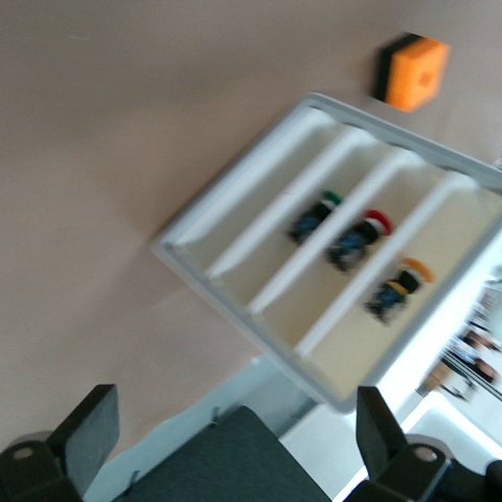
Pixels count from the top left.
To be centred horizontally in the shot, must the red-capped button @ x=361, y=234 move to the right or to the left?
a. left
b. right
a

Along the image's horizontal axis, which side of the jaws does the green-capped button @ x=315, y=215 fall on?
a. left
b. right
b

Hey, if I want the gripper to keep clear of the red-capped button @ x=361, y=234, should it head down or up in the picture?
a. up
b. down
b

